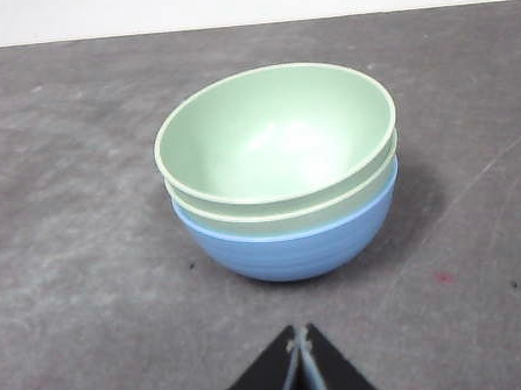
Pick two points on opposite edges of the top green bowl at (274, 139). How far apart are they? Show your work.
Physical size ≈ 12.9 cm
Edges: (156, 161), (394, 117)
Size in pixels = √((394 - 156)² + (161 - 117)²) = 242 px
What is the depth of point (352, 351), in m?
0.271
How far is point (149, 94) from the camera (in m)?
0.600
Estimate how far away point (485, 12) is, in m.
0.650
